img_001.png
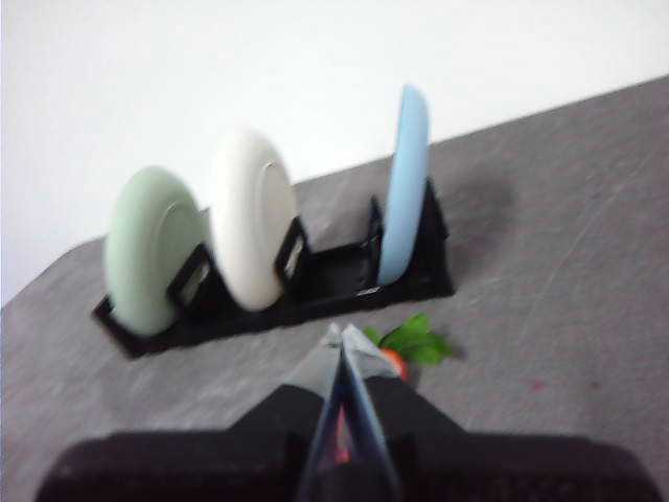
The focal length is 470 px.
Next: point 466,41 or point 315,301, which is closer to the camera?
point 315,301

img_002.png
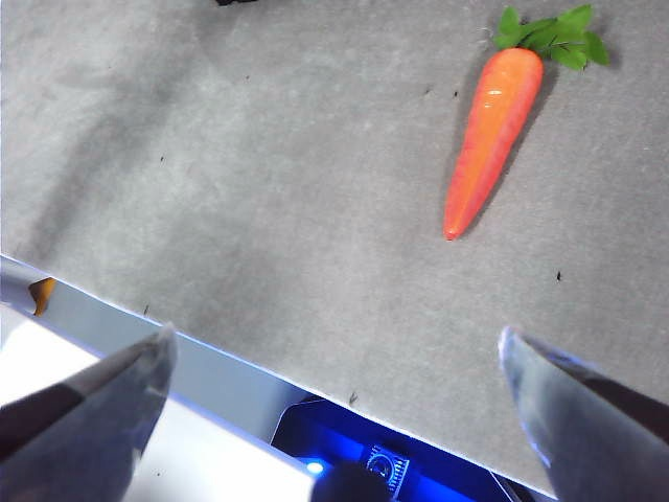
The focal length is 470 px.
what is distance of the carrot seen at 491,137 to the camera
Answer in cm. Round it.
33

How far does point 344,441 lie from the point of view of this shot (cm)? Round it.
89

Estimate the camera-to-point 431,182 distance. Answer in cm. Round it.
36

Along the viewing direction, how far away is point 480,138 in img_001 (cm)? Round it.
73

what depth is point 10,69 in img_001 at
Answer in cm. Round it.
86

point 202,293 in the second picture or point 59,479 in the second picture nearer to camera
point 59,479 in the second picture

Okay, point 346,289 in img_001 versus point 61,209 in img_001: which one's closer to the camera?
point 346,289 in img_001

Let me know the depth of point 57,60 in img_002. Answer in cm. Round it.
63

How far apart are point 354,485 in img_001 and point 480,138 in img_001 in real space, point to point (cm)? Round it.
73

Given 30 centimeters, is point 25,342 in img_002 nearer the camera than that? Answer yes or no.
no

